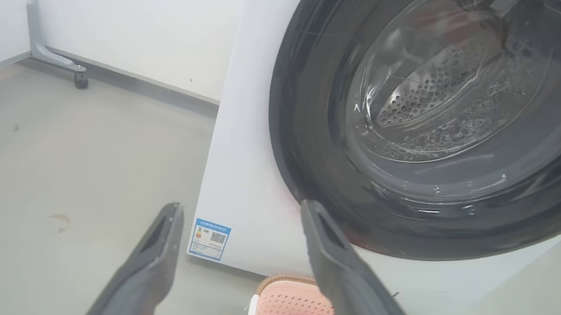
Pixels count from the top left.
Between the laundry basket at (284, 305) and pixel (380, 11), which is nearer the lens? Pixel (380, 11).
Find which of pixel (339, 99) and pixel (72, 32) lies farther from the camera. Pixel (72, 32) is further away.
At what distance from the camera does pixel (244, 273) appear? (Unit: inches) About 25.3 inches from the camera.
What depth would a depth sensor at the camera report for pixel (174, 178)? (Unit: inches) It's 32.6 inches away.
Range to pixel (144, 38)? (Unit: inches) 40.5 inches, roughly.
Can you measure the laundry basket at (284, 305) to pixel (144, 38)? (Unit: inches) Straight line: 38.7 inches.
